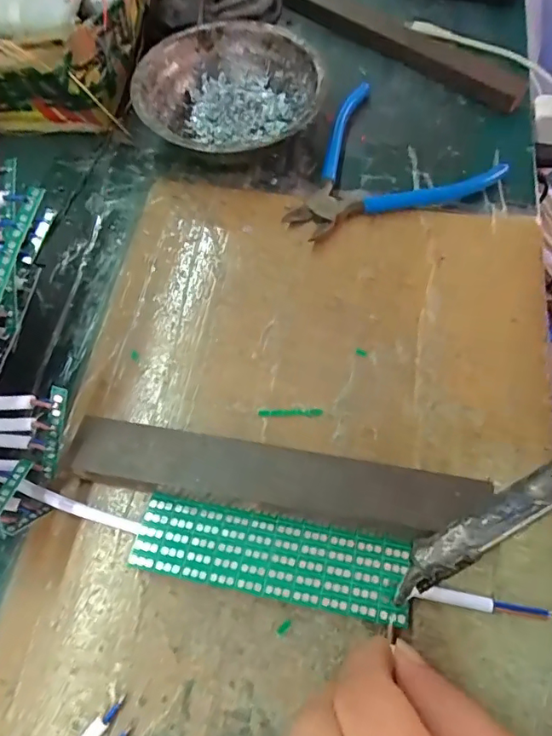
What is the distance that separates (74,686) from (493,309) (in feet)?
0.961

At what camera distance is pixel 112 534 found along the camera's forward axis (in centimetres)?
25.1

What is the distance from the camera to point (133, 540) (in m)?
0.246

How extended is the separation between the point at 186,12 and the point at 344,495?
0.390m

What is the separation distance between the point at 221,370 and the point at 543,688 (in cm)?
21.1

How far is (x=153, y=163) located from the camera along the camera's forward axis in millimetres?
362

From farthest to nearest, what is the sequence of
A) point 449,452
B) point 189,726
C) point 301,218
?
point 301,218 > point 449,452 > point 189,726

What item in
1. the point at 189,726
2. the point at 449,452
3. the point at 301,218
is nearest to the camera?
the point at 189,726

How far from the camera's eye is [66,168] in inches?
14.33

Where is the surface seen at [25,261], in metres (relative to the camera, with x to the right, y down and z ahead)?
(-0.164, -0.070, 0.332)

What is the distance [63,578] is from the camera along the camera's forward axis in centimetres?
24.6

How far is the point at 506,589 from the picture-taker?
237 mm

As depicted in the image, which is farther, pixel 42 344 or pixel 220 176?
pixel 220 176

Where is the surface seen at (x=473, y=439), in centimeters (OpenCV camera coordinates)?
(10.4, 3.8, 27.0)

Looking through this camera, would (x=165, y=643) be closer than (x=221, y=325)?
Yes

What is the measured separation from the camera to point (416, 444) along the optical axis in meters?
0.269

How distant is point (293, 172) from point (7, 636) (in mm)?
319

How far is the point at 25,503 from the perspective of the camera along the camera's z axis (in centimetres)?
25.4

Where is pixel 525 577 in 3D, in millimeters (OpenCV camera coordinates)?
(117, 98, 240)

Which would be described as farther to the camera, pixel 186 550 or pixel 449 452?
pixel 449 452

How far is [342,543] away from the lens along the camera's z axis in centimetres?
24.3

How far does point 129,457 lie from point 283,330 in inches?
4.41

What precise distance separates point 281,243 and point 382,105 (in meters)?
0.150
